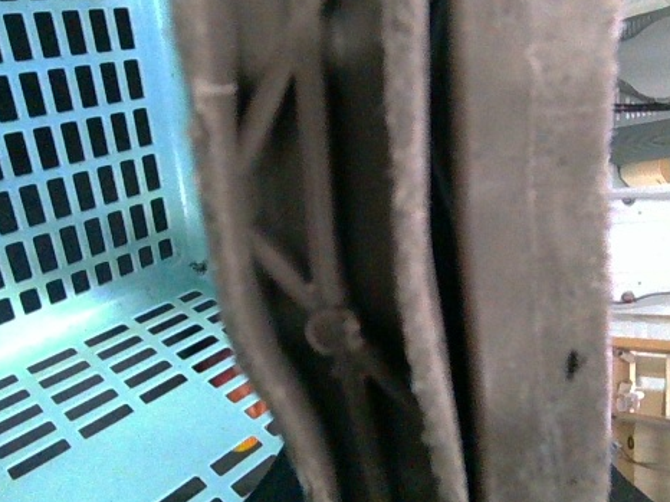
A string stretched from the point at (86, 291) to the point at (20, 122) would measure 9 centimeters.
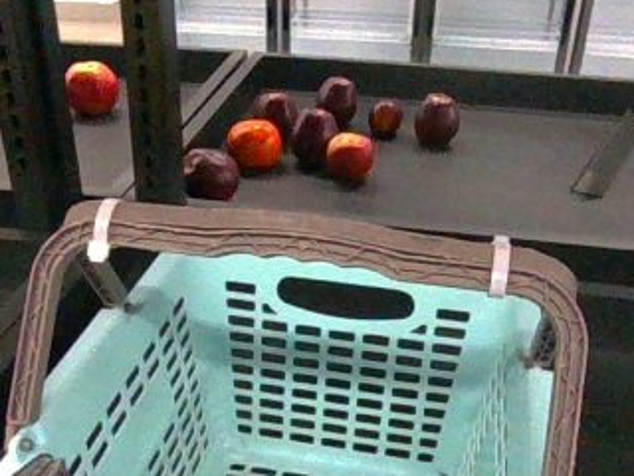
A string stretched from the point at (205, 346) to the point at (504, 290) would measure 33 centimeters.
